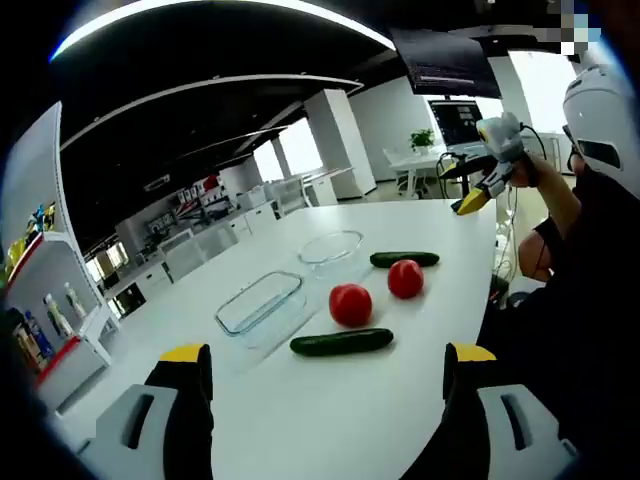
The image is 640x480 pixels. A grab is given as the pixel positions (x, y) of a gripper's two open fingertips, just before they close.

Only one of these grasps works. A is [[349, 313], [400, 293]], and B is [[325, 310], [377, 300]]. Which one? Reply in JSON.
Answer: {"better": "B", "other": "finger_hits_object"}

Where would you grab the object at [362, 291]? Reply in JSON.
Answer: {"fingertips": [[325, 315], [377, 297]]}

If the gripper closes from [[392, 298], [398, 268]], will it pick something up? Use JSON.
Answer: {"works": true}

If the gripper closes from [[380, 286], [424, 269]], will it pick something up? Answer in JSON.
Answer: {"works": true}

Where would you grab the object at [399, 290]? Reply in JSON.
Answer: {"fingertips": [[383, 281], [428, 276]]}

